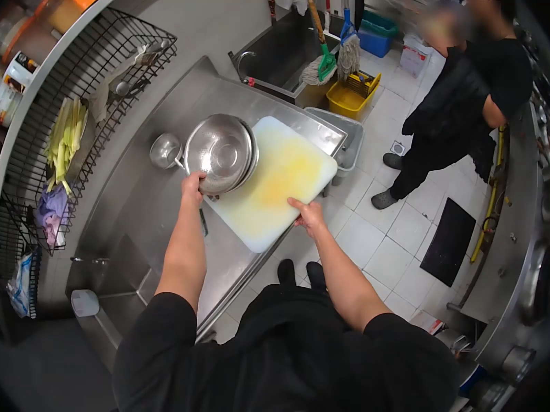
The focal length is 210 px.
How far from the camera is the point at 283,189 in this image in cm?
66.1

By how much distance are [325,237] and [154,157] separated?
0.756m

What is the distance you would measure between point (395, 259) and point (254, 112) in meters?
1.349

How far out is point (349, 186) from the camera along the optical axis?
4.765 ft

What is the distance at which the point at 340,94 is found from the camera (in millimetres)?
1601

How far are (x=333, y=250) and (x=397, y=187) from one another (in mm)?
1077

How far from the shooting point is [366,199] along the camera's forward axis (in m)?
1.426

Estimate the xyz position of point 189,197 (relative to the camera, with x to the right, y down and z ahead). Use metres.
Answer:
(-0.241, -0.023, 0.565)

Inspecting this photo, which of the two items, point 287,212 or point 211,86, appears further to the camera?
point 211,86

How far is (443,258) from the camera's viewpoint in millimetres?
1226

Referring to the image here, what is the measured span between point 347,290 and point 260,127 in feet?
2.016

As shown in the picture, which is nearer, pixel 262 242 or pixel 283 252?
pixel 262 242

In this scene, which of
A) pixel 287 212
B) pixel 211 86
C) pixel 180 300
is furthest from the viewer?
pixel 211 86

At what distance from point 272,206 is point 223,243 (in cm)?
22.5

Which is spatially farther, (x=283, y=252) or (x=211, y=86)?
(x=283, y=252)

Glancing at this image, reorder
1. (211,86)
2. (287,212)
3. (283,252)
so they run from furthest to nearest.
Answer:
(283,252), (211,86), (287,212)

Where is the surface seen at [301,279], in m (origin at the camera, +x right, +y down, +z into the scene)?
(0.191, 0.517, 1.418)

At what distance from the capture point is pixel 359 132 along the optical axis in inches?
43.30

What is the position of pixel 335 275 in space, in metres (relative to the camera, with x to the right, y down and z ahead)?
(0.141, 0.161, 0.457)

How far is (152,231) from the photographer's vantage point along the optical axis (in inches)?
30.19

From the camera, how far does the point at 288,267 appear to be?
4.770 feet

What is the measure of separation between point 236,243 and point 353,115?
1299 millimetres

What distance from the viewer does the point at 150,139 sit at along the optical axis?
767 millimetres
